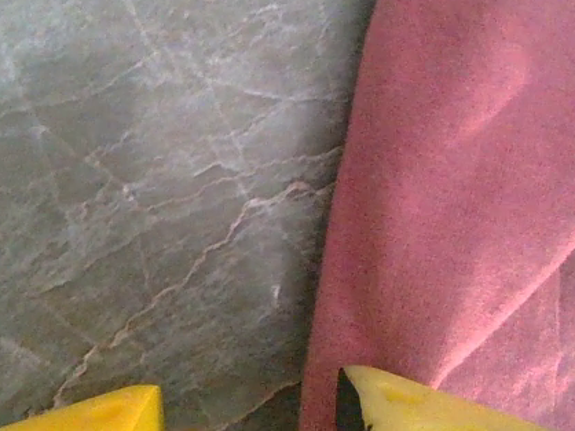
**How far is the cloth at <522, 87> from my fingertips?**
8.2 centimeters.

